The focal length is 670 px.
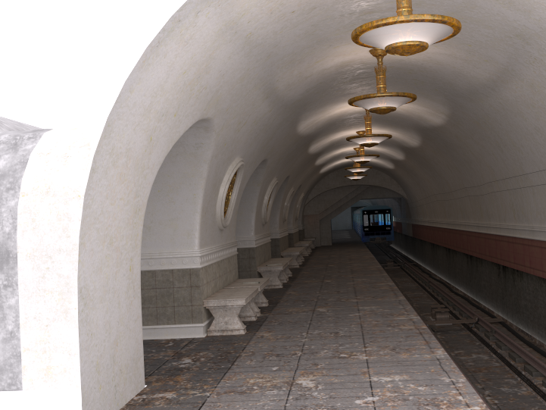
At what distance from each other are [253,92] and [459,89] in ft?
13.8

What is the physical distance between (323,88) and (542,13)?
523 cm

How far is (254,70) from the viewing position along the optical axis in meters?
8.16

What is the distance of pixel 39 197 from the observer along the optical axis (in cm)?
707

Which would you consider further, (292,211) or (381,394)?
(292,211)

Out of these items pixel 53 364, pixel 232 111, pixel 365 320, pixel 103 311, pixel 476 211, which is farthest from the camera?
pixel 476 211

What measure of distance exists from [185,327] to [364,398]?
4.19 metres

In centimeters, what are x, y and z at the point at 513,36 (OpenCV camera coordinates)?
(287, -201, 789)

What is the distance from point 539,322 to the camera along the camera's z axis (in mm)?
12619

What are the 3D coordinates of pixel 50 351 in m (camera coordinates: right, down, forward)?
(-2.26, 1.48, 6.94)

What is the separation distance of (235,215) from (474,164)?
20.5ft

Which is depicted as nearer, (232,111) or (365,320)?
(232,111)

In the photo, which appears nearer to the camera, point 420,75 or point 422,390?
point 422,390

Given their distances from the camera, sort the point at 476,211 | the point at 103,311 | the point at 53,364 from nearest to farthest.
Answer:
the point at 103,311
the point at 53,364
the point at 476,211

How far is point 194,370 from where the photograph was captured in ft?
24.3

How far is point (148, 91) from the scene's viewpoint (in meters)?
5.74

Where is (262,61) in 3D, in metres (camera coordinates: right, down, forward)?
(-0.13, -1.72, 8.07)

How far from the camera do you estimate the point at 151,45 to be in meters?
5.23

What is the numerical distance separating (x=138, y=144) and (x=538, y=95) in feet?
19.1

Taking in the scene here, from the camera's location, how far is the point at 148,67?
17.8 ft

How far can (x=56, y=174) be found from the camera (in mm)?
7165

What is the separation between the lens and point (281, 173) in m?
17.8

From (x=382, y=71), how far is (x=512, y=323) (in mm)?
7494
